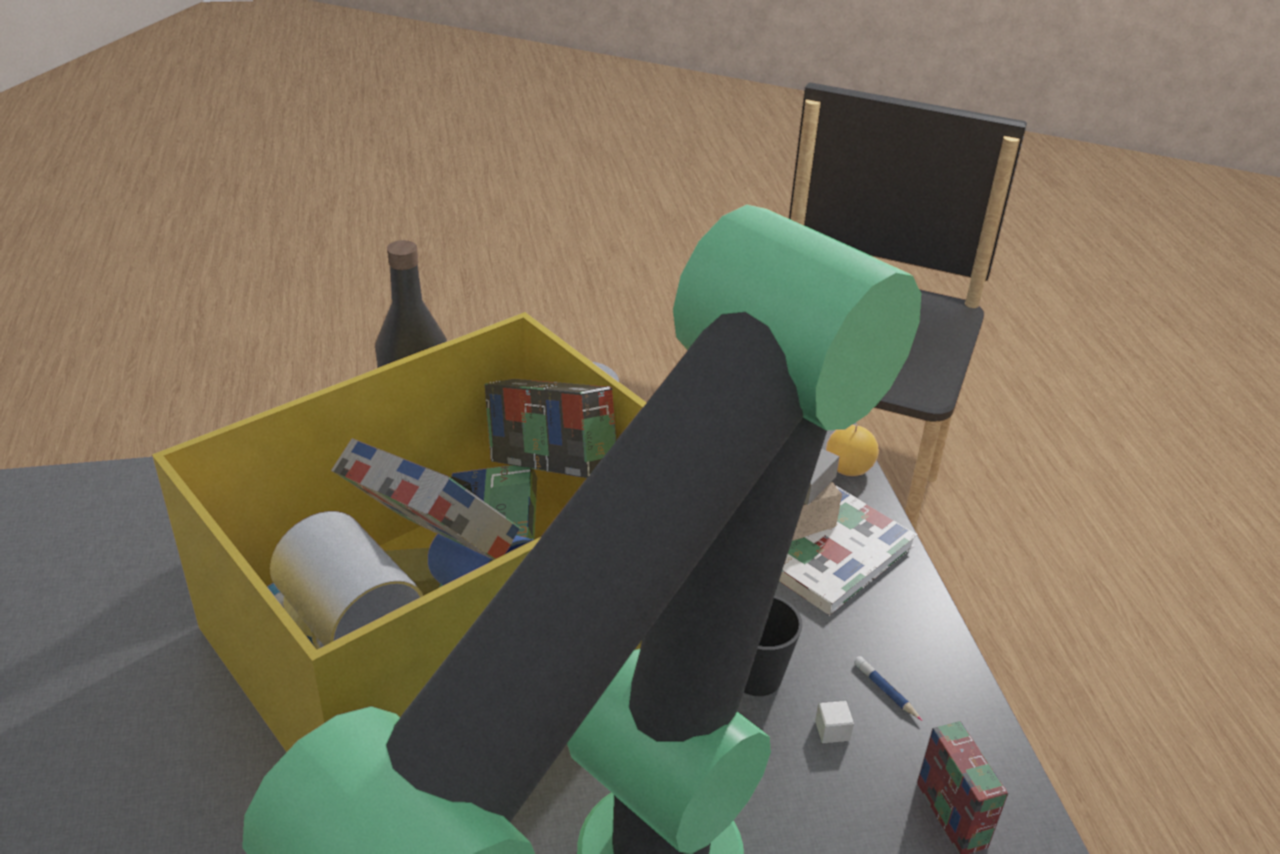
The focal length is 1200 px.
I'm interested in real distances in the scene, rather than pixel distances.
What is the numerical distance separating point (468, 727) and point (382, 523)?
698mm

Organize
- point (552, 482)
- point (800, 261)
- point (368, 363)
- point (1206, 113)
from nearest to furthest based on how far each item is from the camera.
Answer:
point (800, 261) → point (552, 482) → point (368, 363) → point (1206, 113)

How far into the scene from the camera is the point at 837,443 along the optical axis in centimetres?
139.1

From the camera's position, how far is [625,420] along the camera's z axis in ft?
3.855

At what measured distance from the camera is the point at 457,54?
4.687m

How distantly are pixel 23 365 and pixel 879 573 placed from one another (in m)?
2.436

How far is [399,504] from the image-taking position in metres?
1.052

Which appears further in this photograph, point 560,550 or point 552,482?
point 552,482

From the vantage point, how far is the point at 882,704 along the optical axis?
1.146 metres

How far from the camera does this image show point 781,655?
3.626 feet

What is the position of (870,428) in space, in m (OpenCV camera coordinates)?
(0.549, 0.004, 2.862)

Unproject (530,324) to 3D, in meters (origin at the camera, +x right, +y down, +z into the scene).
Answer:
(-0.114, -0.107, 1.253)

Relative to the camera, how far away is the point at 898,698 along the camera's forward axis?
1.142 meters

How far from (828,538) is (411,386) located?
47.3cm

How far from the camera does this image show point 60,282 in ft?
10.659

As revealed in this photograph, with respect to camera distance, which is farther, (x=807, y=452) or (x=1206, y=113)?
(x=1206, y=113)

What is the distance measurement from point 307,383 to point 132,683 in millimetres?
1852
